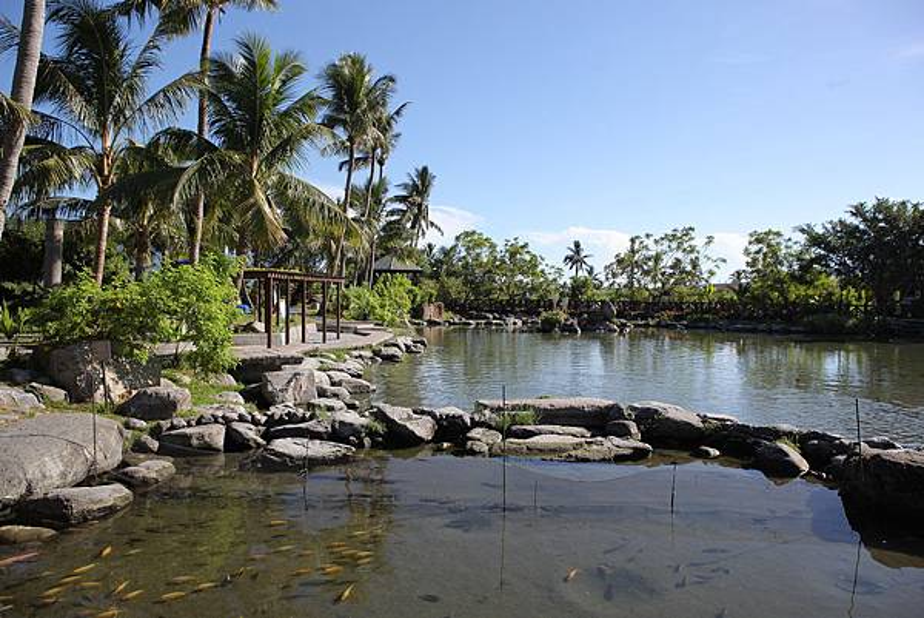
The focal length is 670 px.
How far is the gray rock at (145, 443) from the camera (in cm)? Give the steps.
Edges: (131, 443), (159, 445)
Real size ≈ 38.3 cm
Size in pixels = sqrt((159 - 131)^2 + (445 - 443)^2) = 28 px
Distance from the camera = focal length * real size / size in pixels = 670 * 38.3 / 28 = 916.5 cm
